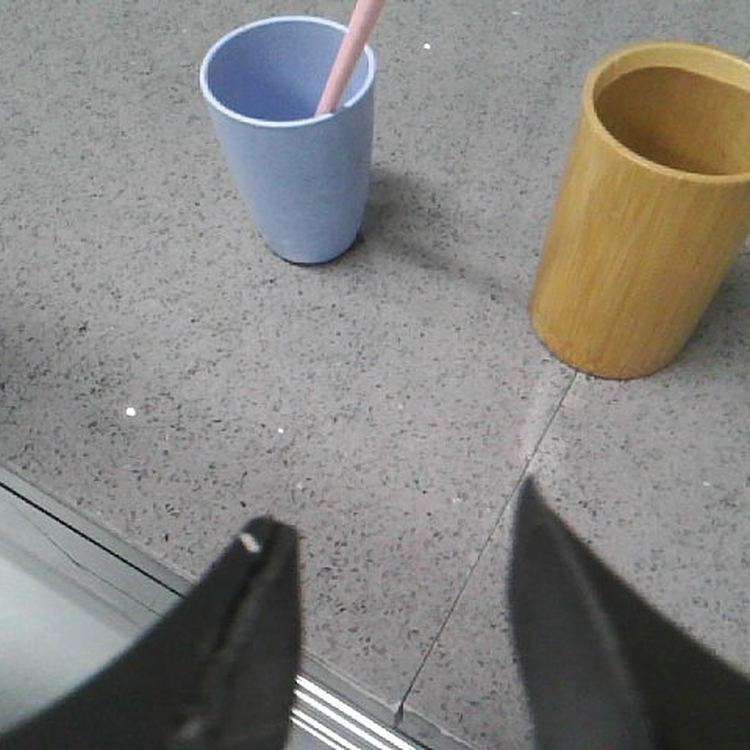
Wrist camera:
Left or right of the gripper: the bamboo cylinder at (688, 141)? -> right
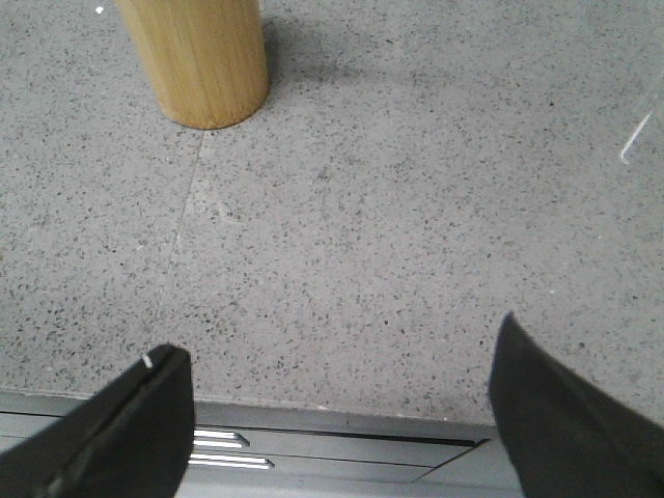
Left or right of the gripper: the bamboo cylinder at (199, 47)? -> left
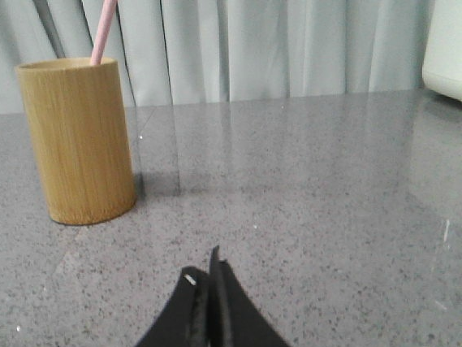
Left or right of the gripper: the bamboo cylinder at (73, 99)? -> left
